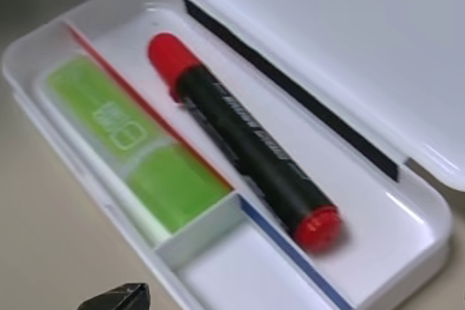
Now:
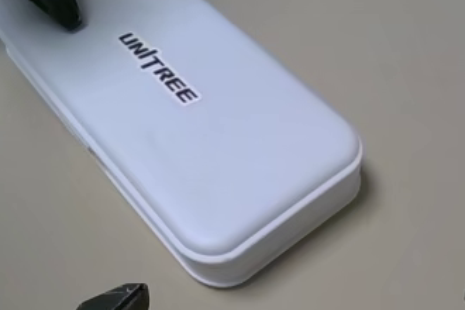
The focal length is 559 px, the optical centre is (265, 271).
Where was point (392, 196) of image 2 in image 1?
out of view
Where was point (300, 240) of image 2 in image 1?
out of view
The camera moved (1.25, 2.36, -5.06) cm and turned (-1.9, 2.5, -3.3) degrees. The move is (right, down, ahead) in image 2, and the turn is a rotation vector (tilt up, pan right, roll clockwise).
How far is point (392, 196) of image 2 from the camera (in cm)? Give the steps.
Match in image 1: out of view, so can't triangulate
Estimated depth ≈ 23.7 cm
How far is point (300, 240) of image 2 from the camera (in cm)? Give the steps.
Match in image 1: out of view, so can't triangulate
Estimated depth ≈ 22.9 cm
